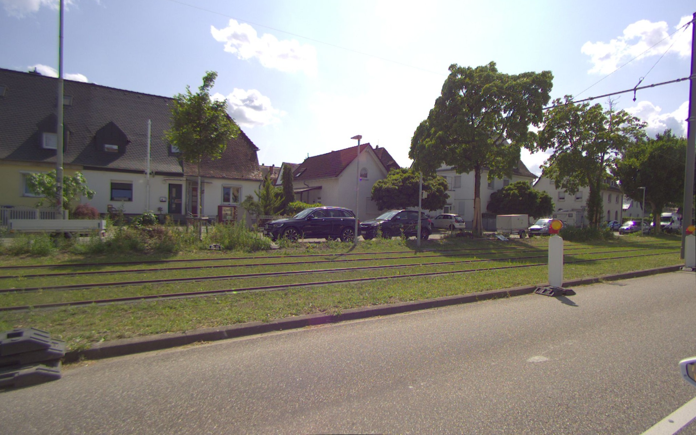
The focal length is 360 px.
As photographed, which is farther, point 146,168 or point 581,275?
point 146,168

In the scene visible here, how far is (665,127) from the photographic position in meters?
39.6

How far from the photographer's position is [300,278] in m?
8.44

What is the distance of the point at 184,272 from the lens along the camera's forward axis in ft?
29.2

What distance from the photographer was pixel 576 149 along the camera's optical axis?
31931mm

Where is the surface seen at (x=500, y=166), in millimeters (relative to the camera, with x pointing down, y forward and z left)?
(-3792, 26123, -10943)

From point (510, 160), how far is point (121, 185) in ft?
86.9

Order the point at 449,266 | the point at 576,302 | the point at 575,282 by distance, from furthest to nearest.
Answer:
the point at 449,266
the point at 575,282
the point at 576,302

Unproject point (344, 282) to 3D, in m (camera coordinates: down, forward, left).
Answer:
(1.35, 8.00, 0.14)

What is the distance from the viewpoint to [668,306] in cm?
657

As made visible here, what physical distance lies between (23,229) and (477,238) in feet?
65.8

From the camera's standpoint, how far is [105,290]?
6.81 metres

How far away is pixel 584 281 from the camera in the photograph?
29.7ft

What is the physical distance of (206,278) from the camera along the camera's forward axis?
26.8 ft

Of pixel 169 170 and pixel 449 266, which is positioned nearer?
pixel 449 266

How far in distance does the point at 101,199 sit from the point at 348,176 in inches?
745

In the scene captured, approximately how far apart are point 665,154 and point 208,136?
46.0m

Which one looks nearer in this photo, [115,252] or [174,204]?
[115,252]

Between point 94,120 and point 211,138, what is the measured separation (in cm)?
1688

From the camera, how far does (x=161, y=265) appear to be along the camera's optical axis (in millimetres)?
9978

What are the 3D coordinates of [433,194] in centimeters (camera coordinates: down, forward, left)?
(-210, 3034, -700)

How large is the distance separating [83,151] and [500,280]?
2595cm

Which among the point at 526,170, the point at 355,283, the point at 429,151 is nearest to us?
the point at 355,283
